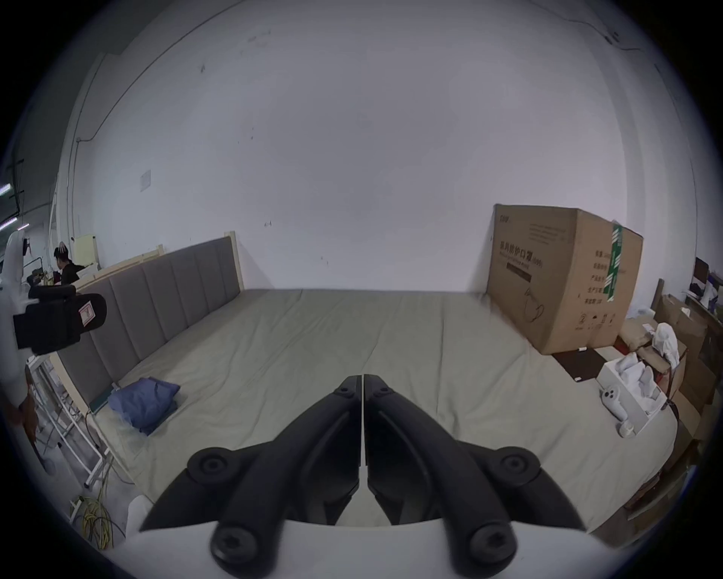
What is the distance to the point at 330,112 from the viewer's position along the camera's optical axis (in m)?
0.860

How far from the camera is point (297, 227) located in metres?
1.108

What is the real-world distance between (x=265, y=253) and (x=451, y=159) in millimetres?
1150

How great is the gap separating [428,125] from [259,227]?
1077mm

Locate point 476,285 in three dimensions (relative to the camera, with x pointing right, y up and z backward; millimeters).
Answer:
(648, 23, -1095)

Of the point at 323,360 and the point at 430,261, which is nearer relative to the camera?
the point at 323,360

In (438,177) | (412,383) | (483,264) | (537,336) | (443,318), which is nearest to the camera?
(412,383)

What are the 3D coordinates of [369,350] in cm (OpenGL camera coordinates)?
(2.7, -19.1, -65.6)

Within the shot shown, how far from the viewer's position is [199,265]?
0.872 meters

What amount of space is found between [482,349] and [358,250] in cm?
76.0

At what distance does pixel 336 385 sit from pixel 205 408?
0.360 meters

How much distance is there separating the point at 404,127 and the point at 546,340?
1.109 m

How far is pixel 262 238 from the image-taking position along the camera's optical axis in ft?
3.780

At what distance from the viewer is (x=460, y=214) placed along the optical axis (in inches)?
38.44

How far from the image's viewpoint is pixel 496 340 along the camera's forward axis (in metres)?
0.655

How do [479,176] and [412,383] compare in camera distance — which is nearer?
[412,383]

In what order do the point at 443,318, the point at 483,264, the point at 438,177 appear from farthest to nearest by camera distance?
the point at 483,264 > the point at 438,177 > the point at 443,318

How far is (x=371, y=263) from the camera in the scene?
3.698 ft

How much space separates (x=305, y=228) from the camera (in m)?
1.105

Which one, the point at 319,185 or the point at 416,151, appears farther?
the point at 319,185

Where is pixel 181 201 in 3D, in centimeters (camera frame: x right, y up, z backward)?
(-132.9, 65.1, -112.5)

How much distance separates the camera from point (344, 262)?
114.4 centimetres

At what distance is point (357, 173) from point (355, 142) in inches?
6.69
